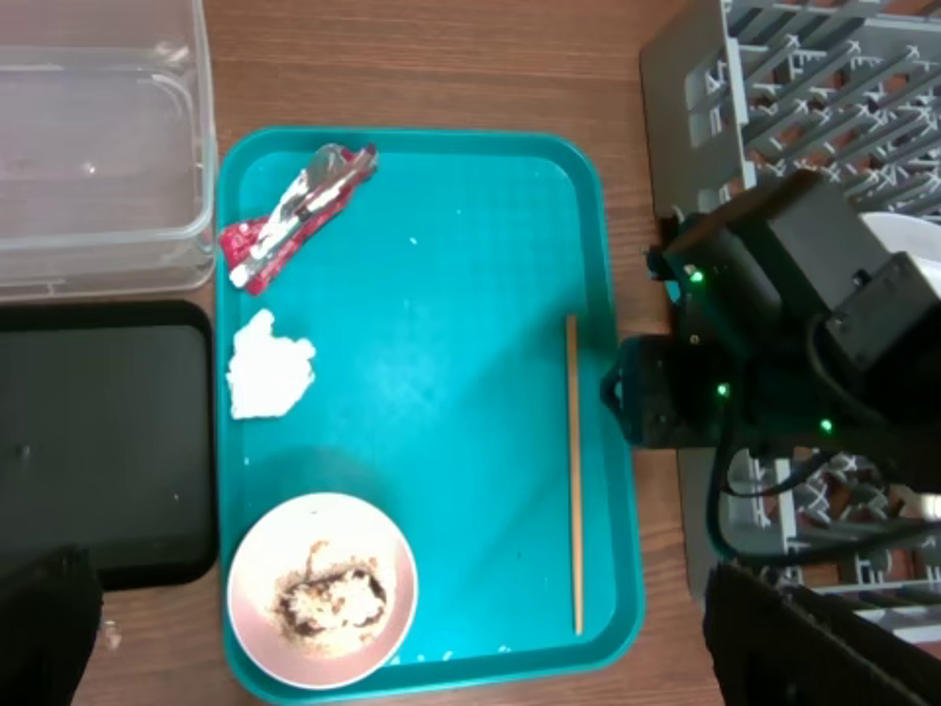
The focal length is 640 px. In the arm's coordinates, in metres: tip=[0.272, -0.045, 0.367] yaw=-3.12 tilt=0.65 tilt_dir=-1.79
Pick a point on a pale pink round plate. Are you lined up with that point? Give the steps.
Pale pink round plate: pixel (332, 518)
Spot straight below the gripper: (314, 493)
Gap right in the image ≈ 0.014 m
Gap up in the image ≈ -0.017 m
Image right, in the arm's axes = (cos(yaw), sin(yaw)) = (cos(-3.12), sin(-3.12)) = (-1.000, -0.022)
Image up, in the arm's axes = (-sin(yaw), cos(yaw)) = (0.022, -1.000)
Move = gap right · image right + gap up · image up = 0.014 · (-1.000, -0.022) + (-0.017) · (0.022, -1.000) = (-0.014, 0.017) m
Goal = tip + move = (0.272, -0.045) + (-0.014, 0.017) = (0.258, -0.028) m
Length of the move = √((-0.014)² + 0.017²) = 0.022 m
Lined up (within 0.02 m)? 0.022 ≥ 0.02, so no
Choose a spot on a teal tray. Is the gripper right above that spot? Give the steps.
Teal tray: pixel (432, 287)
Spot straight below the gripper: (314, 493)
Gap right in the image ≈ 0.088 m
Gap up in the image ≈ 0.155 m
Image right, in the arm's axes = (cos(yaw), sin(yaw)) = (cos(-3.12), sin(-3.12)) = (-1.000, -0.022)
Image up, in the arm's axes = (-sin(yaw), cos(yaw)) = (0.022, -1.000)
Move = gap right · image right + gap up · image up = 0.088 · (-1.000, -0.022) + 0.155 · (0.022, -1.000) = (-0.085, -0.157) m
Goal = tip + move = (0.272, -0.045) + (-0.085, -0.157) = (0.187, -0.202) m
Length of the move = √((-0.085)² + (-0.157)²) = 0.179 m
Lined up (within 0.02 m)? 0.179 ≥ 0.02, so no
